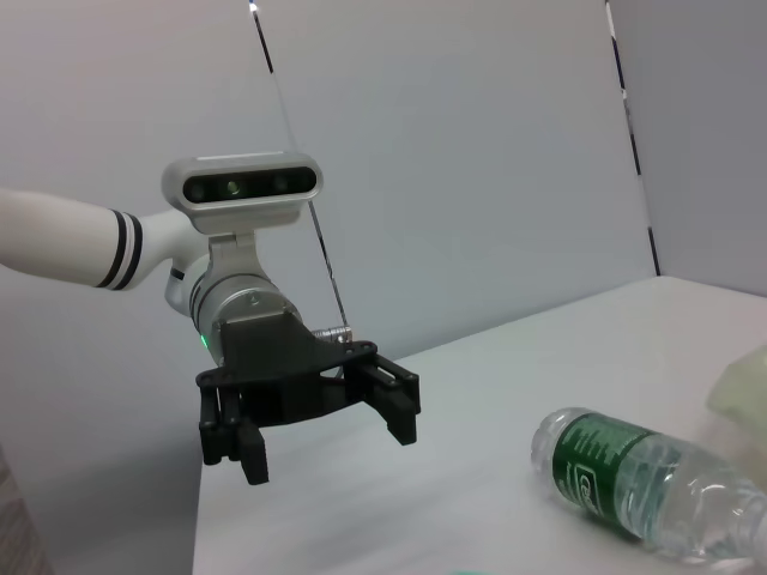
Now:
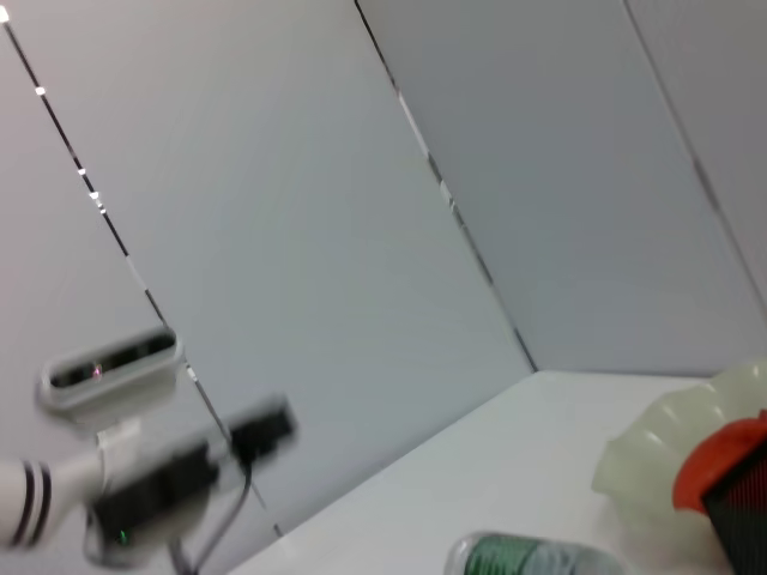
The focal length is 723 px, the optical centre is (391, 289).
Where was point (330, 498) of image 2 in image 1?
[414, 347]
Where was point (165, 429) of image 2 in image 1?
[274, 238]
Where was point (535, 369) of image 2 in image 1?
[658, 273]
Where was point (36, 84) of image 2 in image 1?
out of view
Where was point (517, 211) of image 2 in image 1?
[697, 95]
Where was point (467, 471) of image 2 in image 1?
[564, 354]
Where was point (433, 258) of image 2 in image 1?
[583, 130]
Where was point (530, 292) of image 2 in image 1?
[681, 191]
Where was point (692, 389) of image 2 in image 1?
out of view
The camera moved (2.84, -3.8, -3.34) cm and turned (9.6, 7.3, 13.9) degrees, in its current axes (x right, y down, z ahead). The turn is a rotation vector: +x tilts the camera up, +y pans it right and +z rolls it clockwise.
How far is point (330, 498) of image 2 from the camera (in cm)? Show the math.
Same point in image 1: (414, 347)
Lens distortion: small
Without the rotation = (414, 347) rotated by (-9.6, -7.3, -13.9) degrees = (350, 475)
Shift in y = 475 - 498 = -23 px
Pixels from centre = 475 - 289 = 186 px
Depth = (focal length * move down - pixels from centre * move ahead) / shift = (723 * (-3.8) - 186 * (-3.34)) / (-23) = (-2747.4 - (-621.24)) / (-23) = -2126.16 / (-23) = 92.4 cm
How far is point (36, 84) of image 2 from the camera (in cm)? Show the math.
Same point in image 1: out of view, so can't triangulate
Estimated depth: about 84.4 cm
